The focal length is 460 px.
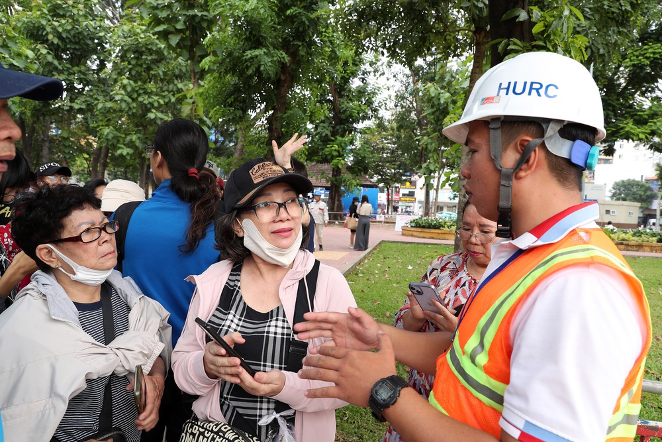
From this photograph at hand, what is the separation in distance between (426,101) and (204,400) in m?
8.32

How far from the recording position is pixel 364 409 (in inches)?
179

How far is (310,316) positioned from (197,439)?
0.79 meters

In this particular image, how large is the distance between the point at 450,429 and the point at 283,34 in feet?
25.0

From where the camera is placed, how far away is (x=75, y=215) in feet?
7.70

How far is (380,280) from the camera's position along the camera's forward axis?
10078 millimetres

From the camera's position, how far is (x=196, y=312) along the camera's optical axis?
7.27 ft

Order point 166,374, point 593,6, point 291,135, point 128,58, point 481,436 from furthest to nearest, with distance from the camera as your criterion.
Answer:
point 128,58 > point 291,135 > point 593,6 > point 166,374 > point 481,436

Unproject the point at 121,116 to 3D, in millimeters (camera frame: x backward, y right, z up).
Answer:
(-14664, -6727, 3358)

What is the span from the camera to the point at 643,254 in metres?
18.1

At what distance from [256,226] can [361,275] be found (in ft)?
28.0

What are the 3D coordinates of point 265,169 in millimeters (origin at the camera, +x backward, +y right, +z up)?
(-2330, -336, 260)

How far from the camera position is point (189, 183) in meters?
2.66

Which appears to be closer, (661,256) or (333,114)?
(661,256)

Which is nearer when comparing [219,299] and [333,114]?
[219,299]

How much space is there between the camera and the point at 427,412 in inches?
47.4

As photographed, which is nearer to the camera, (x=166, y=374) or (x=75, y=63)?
(x=166, y=374)

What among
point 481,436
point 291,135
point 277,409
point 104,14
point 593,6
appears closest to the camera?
point 481,436

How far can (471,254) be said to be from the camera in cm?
288

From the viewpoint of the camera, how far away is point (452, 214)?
156 ft

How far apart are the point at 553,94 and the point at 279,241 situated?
1.41 metres

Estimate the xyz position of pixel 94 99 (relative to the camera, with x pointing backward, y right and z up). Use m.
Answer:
(-14.50, -7.49, 3.87)

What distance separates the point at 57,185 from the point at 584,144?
2.47 m
